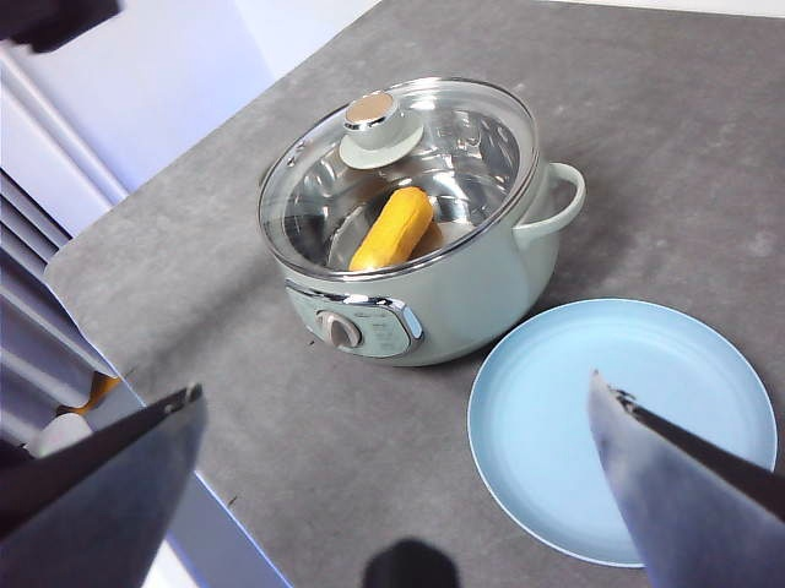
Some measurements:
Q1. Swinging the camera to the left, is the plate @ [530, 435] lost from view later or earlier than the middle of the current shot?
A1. earlier

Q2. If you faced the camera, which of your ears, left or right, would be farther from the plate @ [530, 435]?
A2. right

